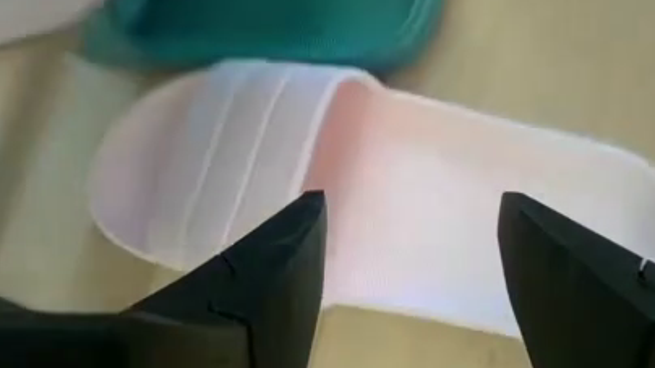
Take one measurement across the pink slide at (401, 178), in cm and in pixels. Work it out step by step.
Real span ≈ 8.9 cm
Opposite edges: (371, 307), (421, 97)
Span in the image = √((421 − 371)² + (307 − 97)²) = 216 px
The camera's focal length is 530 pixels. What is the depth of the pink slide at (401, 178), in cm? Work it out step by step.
Distance = focal length × real span / span in the image = 530 × 8.9 / 216 = 21.8 cm
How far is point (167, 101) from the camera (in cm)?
25.1
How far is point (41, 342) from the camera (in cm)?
3.5
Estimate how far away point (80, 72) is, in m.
0.308
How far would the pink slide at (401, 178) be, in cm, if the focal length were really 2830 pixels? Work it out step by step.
Distance = focal length × real span / span in the image = 2830 × 8.9 / 216 = 116.6 cm
